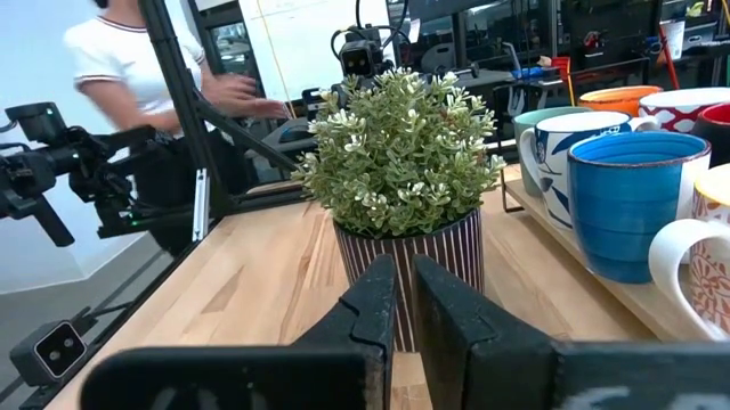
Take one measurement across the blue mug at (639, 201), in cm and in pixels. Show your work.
Physical size ≈ 12.1 cm
Edges: (639, 133), (639, 283)
Size in pixels = 283 − 133 = 150 px
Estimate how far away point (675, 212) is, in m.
0.247
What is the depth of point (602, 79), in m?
2.042
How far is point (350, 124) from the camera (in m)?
0.269
